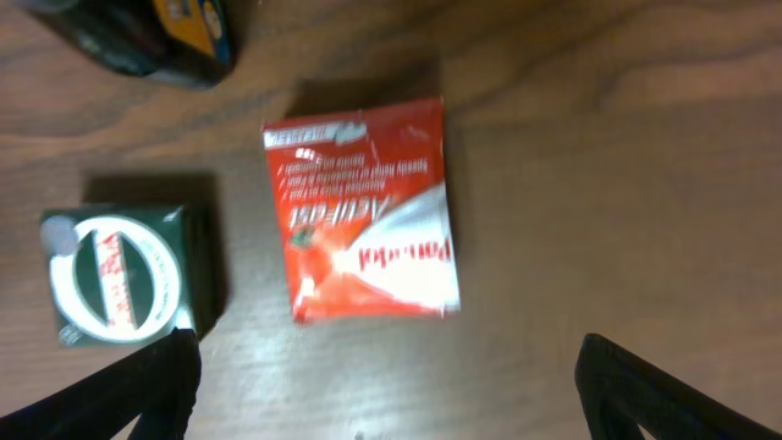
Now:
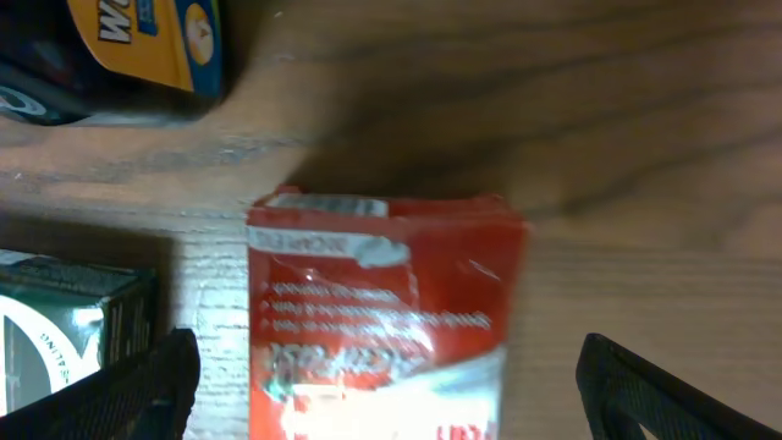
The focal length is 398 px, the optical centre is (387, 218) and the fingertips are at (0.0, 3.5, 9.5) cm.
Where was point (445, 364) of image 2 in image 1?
[404, 202]
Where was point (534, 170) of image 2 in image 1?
[453, 77]
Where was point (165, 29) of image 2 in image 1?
[194, 14]
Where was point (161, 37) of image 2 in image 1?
[193, 18]
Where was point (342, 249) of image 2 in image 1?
[324, 134]
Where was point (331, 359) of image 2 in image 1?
[331, 213]
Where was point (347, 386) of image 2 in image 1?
[345, 230]
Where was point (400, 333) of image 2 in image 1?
[372, 185]
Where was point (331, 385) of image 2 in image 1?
[334, 232]
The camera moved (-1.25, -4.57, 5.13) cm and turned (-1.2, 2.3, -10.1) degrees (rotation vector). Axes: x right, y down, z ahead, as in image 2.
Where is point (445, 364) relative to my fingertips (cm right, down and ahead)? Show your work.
Match in image 1: (404, 202)
Lens distortion: small
Corrected for the turn = (404, 202) rotated by (1.2, -2.3, 10.1) degrees = (391, 196)
Disparity in y = 196 − 364 = -168 px
Pixels from centre = 196 − 218 = -22 px
Depth = (focal length × move down − pixels from centre × move ahead) ÷ disparity = (398 × (-4.57) − (-22) × 5.13) ÷ (-168) = (-1818.86 − (-112.86)) ÷ (-168) = -1706 ÷ (-168) = 10.2 cm
Right of the camera = (x − centre x) × depth ÷ focal length = (445 − 387) × 10.2 ÷ 398 = 1.5 cm
Down from the camera = (y − centre y) × depth ÷ focal length = (364 − 218) × 10.2 ÷ 398 = 3.7 cm
From the fingertips = (right, down, depth) − fingertips = (1.5, 3.7, 10.2) − (0.0, 3.5, 9.5) = (1.5, 0.2, 0.7) cm
Would the fingertips close on that exact spot? maybe
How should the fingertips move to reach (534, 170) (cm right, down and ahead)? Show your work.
Match in image 1: (453, 77)
Lens distortion: small
Corrected for the turn = (453, 77) rotated by (1.2, -2.3, 10.1) degrees = (462, 81)
Disparity in y = 81 − 170 = -89 px
Pixels from centre = 81 − 218 = -137 px
Depth = (focal length × move down − pixels from centre × move ahead) ÷ disparity = (398 × (-4.57) − (-137) × 5.13) ÷ (-89) = (-1818.86 − (-702.81)) ÷ (-89) = -1116.05 ÷ (-89) = 12.5 cm
Right of the camera = (x − centre x) × depth ÷ focal length = (534 − 387) × 12.5 ÷ 398 = 4.6 cm
Down from the camera = (y − centre y) × depth ÷ focal length = (170 − 218) × 12.5 ÷ 398 = -1.5 cm
From the fingertips = (right, down, depth) − fingertips = (4.6, -1.5, 12.5) − (0.0, 3.5, 9.5) = (4.6, -5.0, 3.0) cm
Would the fingertips close on that exact spot? no
